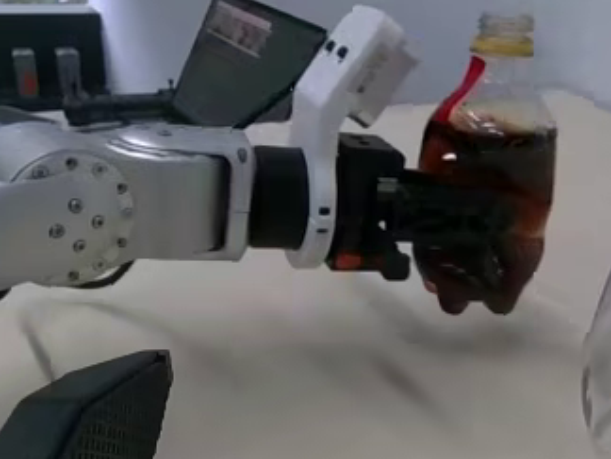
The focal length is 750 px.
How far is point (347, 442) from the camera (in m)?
0.33
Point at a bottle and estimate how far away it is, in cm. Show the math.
Pixel: (493, 133)
Edge pixels: (421, 159), (553, 168)
Span in the image = sqrt((553 - 421)^2 + (168 - 159)^2) = 132 px
Physical span ≈ 6.5 cm
Distance from the camera = focal length * physical span / span in the image = 750 * 6.5 / 132 = 36.9 cm
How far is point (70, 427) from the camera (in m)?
0.07
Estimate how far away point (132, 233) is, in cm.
30.5
